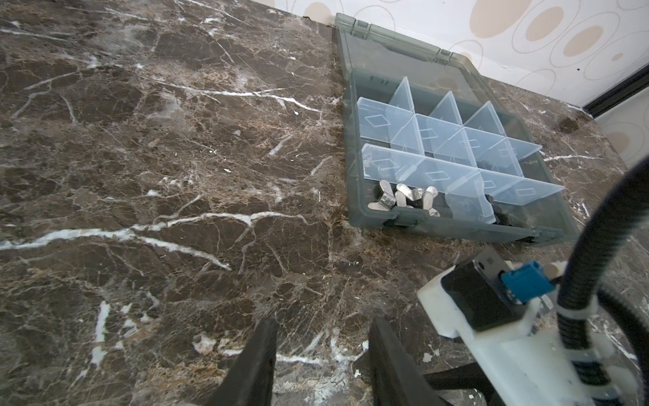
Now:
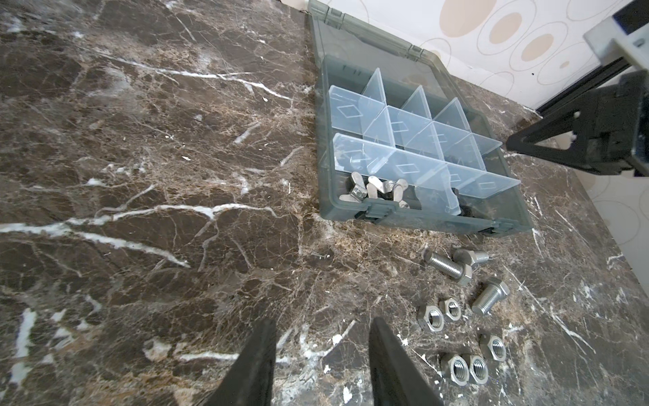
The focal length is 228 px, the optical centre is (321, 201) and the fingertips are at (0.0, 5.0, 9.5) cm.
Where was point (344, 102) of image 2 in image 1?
[371, 112]
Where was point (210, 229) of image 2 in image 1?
[248, 235]
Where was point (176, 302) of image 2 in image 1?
[220, 301]
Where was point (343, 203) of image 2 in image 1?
[371, 211]
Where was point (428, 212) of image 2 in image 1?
[460, 220]
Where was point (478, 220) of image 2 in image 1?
[515, 229]
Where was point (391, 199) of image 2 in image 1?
[421, 206]
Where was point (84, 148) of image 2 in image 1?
[144, 163]
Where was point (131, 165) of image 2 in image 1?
[181, 178]
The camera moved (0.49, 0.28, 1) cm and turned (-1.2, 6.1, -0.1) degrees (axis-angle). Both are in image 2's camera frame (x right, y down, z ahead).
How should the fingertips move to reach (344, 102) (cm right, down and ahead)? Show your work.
Match in image 1: (371, 112)
Lens distortion: small
Without the rotation = (371, 112) rotated by (1.2, -6.1, 0.1) degrees = (347, 108)
Shift in y = 108 − 102 = 6 px, too small to triangulate
Depth ≈ 27.1 cm
Right of the camera ≈ 2.7 cm
Down from the camera ≈ -11.0 cm
Offset = (right, down, depth) − fingertips = (2.7, -11.0, 27.1) − (0.0, 5.0, 9.5) = (2.7, -16.0, 17.6) cm
If I closed now, would that point be between the fingertips? no
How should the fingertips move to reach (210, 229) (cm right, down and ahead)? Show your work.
Match in image 1: (248, 235)
Lens distortion: small
Without the rotation = (248, 235) rotated by (1.2, -6.1, 0.1) degrees = (220, 231)
Shift in x = 220 − 210 = 10 px
Pixels from centre = 220 − 321 = -101 px
Depth = (focal length × move right − pixels from centre × move ahead) ÷ shift = (228 × 0.49 − (-101) × 1) ÷ 10 = (111.72 − (-101)) ÷ 10 = 212.72 ÷ 10 = 21.3 cm
Right of the camera ≈ -10.4 cm
Down from the camera ≈ 2.4 cm
Offset = (right, down, depth) − fingertips = (-10.4, 2.4, 21.3) − (0.0, 5.0, 9.5) = (-10.4, -2.6, 11.8) cm
If I closed now, would that point be between the fingertips? no
